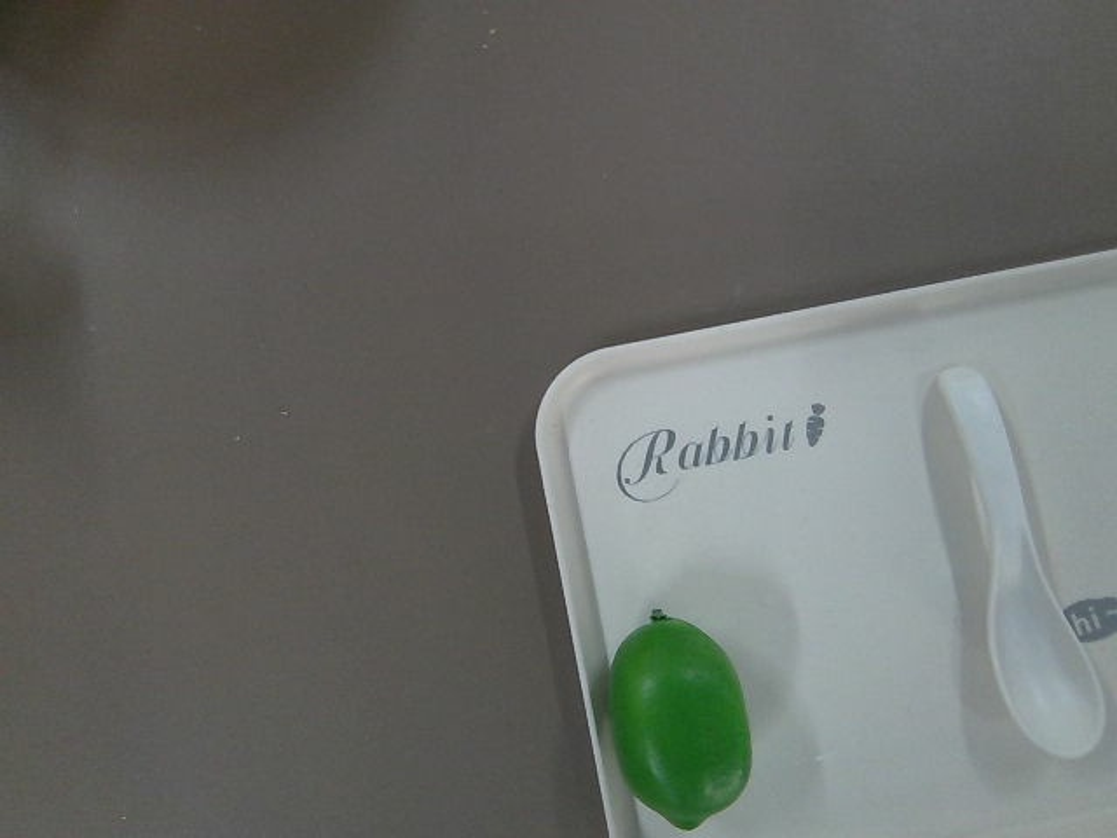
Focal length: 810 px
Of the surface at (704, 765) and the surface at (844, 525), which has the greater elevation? surface at (704, 765)
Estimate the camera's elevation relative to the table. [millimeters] 329
